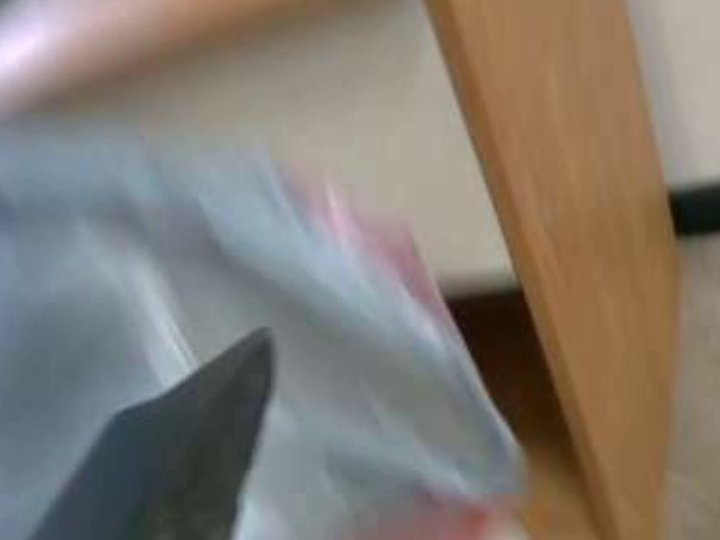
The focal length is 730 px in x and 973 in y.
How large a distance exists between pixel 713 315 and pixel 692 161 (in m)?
0.14

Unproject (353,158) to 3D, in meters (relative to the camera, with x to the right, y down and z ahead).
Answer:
(-0.002, -0.048, 0.429)

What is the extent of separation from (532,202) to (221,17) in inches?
7.18

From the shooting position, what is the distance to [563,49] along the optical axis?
1.533 ft

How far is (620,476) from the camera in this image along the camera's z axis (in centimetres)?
51.3

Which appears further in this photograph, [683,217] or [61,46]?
[683,217]

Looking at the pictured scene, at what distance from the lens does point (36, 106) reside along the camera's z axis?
493 millimetres

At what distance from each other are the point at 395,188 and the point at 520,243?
0.257 ft

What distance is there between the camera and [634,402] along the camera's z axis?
0.56 metres

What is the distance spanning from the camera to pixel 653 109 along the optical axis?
0.73m

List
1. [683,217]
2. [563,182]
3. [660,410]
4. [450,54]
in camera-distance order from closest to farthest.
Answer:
[450,54]
[563,182]
[660,410]
[683,217]

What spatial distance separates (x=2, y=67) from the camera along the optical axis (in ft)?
1.72

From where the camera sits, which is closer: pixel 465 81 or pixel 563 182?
pixel 465 81

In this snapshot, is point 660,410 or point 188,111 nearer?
point 188,111

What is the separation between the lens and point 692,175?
763 millimetres

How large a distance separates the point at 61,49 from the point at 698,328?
22.92 inches

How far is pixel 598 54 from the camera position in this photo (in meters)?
0.53

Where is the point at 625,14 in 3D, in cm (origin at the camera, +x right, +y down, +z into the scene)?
(23.7, -17.3, 62.2)

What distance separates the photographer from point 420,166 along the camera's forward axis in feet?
1.35

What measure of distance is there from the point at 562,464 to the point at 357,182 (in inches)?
11.00

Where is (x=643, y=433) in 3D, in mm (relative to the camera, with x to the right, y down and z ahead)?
(234, 102, 573)

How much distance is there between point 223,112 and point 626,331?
0.33 meters

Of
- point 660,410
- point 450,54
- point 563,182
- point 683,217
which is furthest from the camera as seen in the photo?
point 683,217
